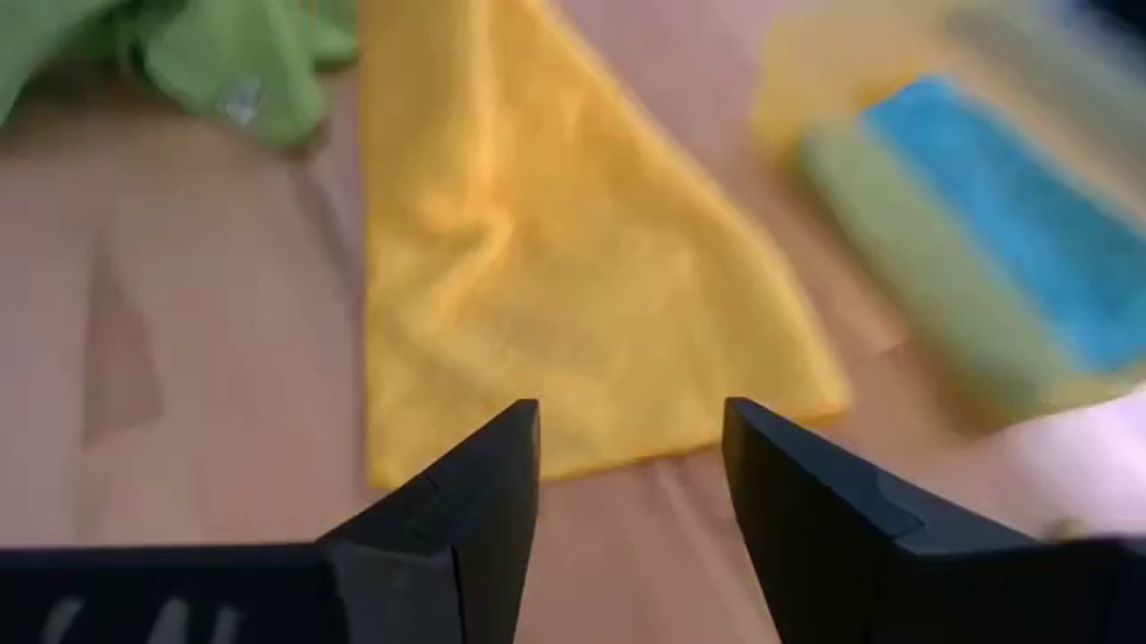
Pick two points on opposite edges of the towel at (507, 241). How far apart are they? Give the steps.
Real span ≈ 21.8 cm
Endpoints: (365, 244), (769, 236)
Span in pixels = sqrt((769 - 365)^2 + (244 - 236)^2) = 404 px
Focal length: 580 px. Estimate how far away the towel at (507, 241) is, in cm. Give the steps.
Depth = focal length * real span / span in pixels = 580 * 21.8 / 404 = 31.3 cm
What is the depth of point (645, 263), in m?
0.307
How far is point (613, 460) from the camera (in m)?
0.254
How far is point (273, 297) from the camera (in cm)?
27.2
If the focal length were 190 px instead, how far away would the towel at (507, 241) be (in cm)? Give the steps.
Depth = focal length * real span / span in pixels = 190 * 21.8 / 404 = 10.3 cm
